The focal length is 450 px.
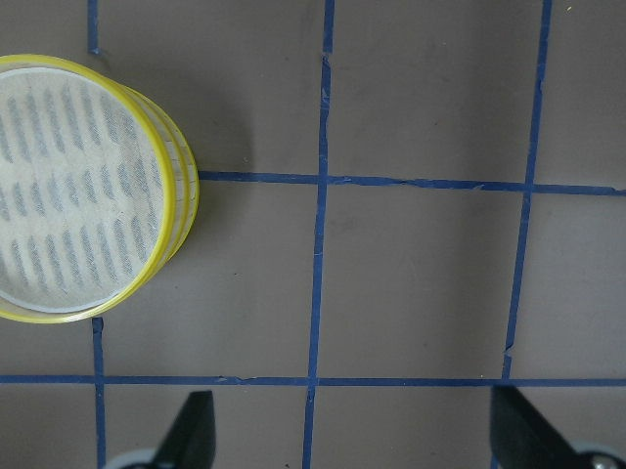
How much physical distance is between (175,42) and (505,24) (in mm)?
353

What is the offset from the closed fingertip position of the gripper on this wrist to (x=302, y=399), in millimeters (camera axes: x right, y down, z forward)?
(-26, 139, 382)

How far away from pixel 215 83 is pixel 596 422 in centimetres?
61.7

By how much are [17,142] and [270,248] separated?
0.849ft

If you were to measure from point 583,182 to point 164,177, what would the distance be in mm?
457

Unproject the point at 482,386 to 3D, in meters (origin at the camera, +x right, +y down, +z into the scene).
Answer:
(0.205, 0.186, 0.555)

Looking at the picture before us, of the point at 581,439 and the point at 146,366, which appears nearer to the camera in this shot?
the point at 146,366

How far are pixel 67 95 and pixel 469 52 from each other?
0.401m

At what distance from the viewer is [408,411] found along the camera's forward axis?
1.817 ft

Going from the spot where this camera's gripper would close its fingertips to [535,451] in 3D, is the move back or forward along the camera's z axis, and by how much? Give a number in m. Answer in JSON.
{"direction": "back", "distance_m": 0.045}

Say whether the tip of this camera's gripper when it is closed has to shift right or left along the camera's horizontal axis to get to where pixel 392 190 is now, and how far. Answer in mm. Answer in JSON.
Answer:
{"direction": "right", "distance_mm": 75}

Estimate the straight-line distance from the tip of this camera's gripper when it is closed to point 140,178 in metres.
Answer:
0.317

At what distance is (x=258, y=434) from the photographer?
546 mm

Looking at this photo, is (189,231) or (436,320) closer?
(189,231)

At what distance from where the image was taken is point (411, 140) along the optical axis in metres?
0.500

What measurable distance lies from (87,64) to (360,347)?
42.9cm

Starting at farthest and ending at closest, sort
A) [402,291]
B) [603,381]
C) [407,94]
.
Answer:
1. [603,381]
2. [402,291]
3. [407,94]

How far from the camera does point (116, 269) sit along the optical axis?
41.4 centimetres

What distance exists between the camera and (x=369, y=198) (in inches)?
19.99

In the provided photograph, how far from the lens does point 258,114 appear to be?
490mm

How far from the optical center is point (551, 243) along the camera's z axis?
53.1cm

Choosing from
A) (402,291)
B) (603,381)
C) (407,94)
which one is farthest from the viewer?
(603,381)

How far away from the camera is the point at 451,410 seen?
557mm

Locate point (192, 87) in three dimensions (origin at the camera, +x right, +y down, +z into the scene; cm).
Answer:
(-13.0, -15.6, 48.2)

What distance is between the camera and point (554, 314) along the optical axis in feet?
1.792

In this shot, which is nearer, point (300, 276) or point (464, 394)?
point (300, 276)

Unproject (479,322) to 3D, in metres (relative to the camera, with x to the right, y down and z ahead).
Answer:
(0.196, 0.105, 0.541)
